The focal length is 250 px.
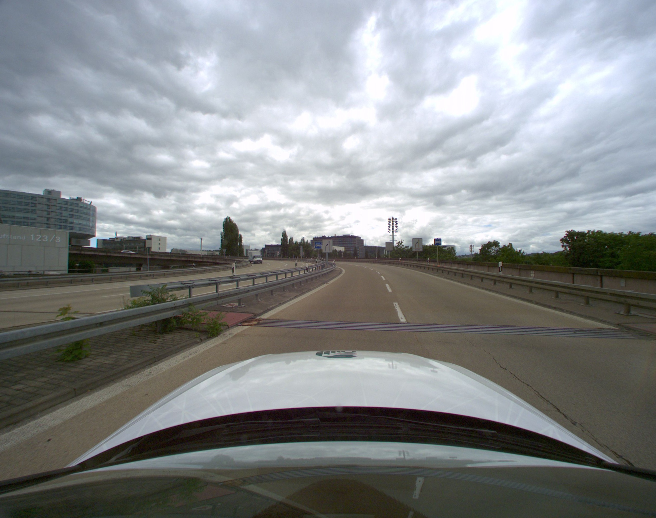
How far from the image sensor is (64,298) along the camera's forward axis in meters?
10.2

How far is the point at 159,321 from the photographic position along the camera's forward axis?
4.66 meters

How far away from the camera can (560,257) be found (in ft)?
194

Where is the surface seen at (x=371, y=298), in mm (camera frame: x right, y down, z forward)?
(1534, 1616, 9714)

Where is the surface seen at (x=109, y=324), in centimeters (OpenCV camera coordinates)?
(-343, 102, 378)

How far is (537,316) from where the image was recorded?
656cm

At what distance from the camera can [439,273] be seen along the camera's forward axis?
20236mm

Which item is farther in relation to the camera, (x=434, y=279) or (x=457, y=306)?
(x=434, y=279)

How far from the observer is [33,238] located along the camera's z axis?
5328 cm

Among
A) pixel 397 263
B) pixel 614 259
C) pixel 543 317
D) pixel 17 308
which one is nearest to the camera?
pixel 543 317

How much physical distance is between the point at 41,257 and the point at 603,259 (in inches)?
4910

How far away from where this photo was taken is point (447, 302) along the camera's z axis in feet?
28.4

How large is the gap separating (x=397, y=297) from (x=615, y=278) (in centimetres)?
666

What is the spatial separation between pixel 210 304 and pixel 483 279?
611 inches

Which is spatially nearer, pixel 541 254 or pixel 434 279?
pixel 434 279

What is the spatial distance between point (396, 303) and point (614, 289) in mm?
5545

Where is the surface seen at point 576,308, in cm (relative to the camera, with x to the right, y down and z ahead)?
(705, 147, 708)

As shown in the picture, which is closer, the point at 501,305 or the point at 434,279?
the point at 501,305

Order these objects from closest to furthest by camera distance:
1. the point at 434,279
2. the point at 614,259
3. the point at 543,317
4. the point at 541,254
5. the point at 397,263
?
the point at 543,317 < the point at 434,279 < the point at 397,263 < the point at 614,259 < the point at 541,254

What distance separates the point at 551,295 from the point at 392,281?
27.8 feet

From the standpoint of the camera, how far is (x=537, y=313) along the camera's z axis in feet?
22.5

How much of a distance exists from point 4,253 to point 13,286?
5531cm

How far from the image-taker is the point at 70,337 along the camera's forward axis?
130 inches
